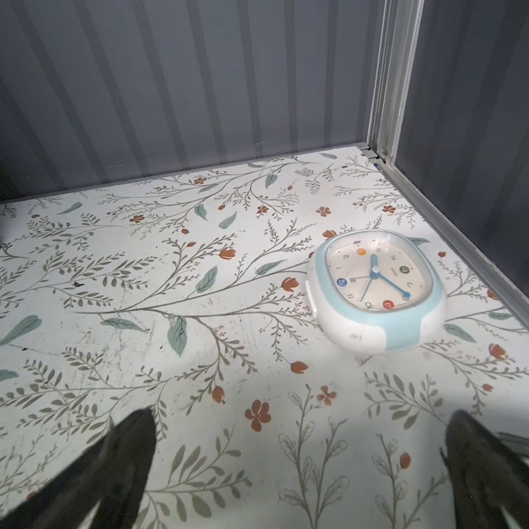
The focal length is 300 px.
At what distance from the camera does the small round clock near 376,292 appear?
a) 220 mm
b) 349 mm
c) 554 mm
a) 220 mm

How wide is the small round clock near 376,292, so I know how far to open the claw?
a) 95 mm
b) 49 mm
a) 95 mm

